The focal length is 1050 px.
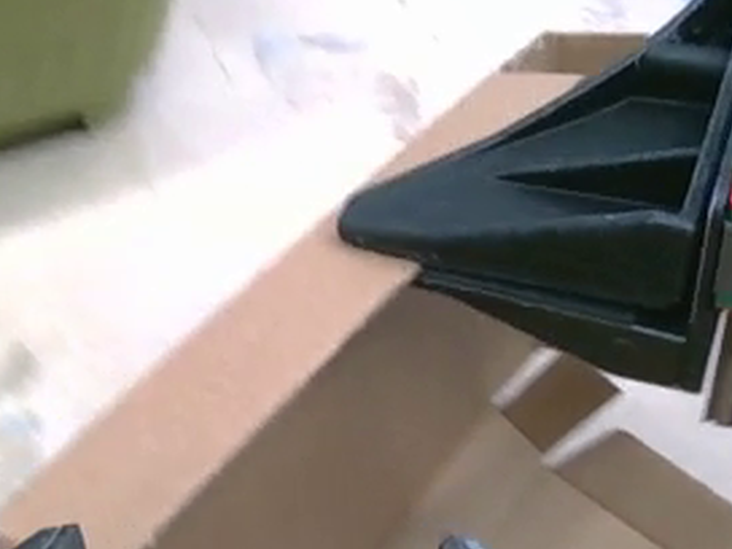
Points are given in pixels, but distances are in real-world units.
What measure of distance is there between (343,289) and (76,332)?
171 mm

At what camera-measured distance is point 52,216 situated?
0.407 metres

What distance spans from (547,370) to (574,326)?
0.509 feet

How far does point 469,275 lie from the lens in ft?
0.782

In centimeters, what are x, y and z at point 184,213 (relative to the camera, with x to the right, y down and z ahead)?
(-7.4, -2.4, 43.1)

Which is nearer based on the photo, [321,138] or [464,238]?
[464,238]

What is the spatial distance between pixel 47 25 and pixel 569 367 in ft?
0.728

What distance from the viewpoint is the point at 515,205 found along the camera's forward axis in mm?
235

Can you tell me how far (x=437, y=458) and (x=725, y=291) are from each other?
16.7 centimetres

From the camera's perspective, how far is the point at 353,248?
0.243 m

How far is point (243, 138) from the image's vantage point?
1.564 ft

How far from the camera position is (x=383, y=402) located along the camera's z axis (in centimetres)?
29.7

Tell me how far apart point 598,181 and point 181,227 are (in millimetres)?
229

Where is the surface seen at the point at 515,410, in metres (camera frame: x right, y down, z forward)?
(0.055, 0.051, 0.392)

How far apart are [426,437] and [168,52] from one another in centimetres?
25.5

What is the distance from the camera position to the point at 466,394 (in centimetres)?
35.7

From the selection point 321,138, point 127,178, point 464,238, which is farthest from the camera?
point 321,138

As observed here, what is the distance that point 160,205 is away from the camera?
430 mm

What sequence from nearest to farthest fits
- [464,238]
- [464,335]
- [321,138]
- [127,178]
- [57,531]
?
[57,531] < [464,238] < [464,335] < [127,178] < [321,138]

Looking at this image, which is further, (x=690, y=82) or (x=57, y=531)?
(x=690, y=82)

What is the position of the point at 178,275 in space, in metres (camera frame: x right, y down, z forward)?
(-0.073, 0.001, 0.406)

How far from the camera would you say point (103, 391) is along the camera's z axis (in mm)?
357
